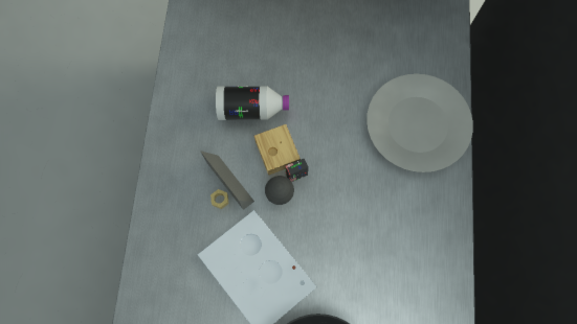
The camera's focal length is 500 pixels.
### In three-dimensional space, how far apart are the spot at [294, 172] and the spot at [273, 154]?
2.9 inches

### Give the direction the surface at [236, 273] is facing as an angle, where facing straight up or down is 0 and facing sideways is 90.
0 deg

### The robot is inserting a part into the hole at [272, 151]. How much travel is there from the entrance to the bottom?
0.5 inches

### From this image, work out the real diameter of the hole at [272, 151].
0.7 inches

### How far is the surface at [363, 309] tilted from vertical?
90 deg

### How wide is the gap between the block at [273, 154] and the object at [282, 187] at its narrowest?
0.6 inches

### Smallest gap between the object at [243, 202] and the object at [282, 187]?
1.2 inches

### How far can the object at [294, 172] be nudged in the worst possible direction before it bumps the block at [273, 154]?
0.3 inches

